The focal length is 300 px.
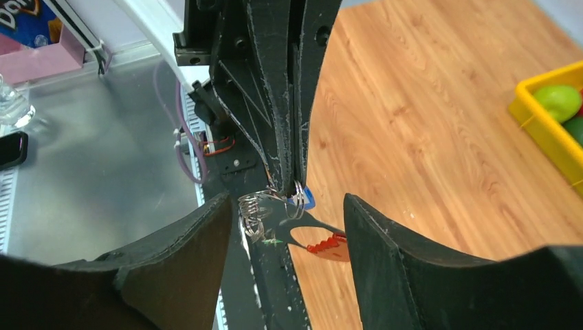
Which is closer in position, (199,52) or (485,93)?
(199,52)

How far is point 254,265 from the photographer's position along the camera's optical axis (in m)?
0.469

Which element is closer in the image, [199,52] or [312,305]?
[199,52]

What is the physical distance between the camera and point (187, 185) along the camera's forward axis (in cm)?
53.7

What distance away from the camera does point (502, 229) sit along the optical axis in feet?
1.541

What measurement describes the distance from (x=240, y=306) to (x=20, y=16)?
694 mm

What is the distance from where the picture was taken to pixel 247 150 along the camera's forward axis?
552 mm

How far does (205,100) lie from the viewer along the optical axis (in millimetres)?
442

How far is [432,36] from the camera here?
2.157 feet

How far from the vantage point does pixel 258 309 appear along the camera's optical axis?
440 millimetres

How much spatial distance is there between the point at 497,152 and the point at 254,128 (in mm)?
536

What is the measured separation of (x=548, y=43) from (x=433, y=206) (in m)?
0.474

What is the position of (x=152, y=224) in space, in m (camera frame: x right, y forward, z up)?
(-0.237, 0.510, -0.106)

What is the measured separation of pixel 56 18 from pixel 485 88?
915 mm

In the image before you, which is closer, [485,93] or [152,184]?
[152,184]

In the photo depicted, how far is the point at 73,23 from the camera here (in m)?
0.607

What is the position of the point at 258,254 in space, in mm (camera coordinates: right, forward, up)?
(-49, 475, -147)
